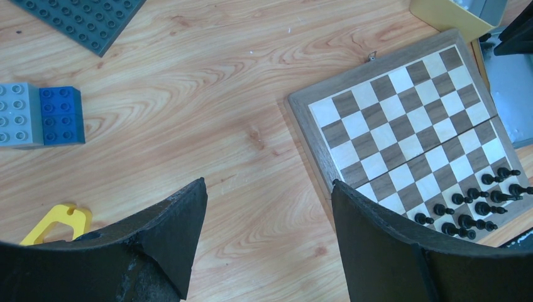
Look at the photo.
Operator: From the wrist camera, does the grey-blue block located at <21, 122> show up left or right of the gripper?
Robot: Left.
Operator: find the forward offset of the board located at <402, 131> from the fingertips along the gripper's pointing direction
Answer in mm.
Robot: About 173 mm.
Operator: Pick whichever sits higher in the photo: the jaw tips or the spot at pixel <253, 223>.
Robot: The jaw tips.
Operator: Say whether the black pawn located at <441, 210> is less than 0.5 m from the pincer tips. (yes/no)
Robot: Yes.
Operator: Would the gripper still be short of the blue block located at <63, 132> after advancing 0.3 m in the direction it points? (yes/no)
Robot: No.
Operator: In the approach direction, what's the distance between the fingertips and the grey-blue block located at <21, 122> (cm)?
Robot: About 11.6 cm.
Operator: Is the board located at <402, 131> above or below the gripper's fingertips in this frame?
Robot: Above.
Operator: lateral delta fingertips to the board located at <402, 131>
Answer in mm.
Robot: Right by 178 mm.
